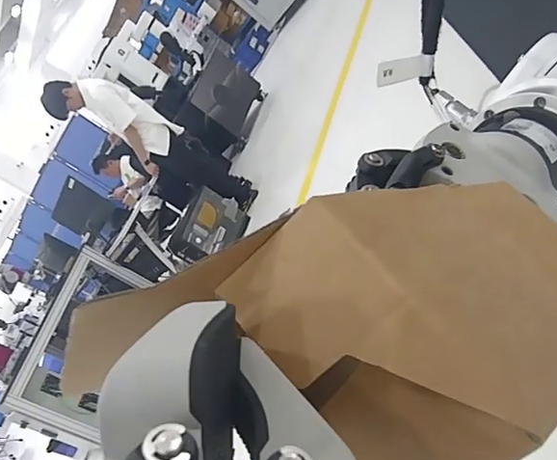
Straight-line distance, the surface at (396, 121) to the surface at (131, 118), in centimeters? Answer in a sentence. Taking depth into account, the surface at (396, 121) and the surface at (131, 118) are 164.4 cm apart.
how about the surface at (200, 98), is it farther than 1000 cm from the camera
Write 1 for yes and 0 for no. 0
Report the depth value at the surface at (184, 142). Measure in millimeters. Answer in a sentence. The surface at (184, 142) lies at roughly 3463 mm from the camera.
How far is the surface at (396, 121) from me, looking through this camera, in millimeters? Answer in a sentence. Relative to the camera, the surface at (396, 121) sits at a depth of 2460 mm.
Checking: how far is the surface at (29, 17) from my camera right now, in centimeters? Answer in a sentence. From the lens, the surface at (29, 17) is about 768.4 cm away.
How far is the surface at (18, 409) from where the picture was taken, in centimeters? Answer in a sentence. The surface at (18, 409) is at a depth of 248.8 cm.
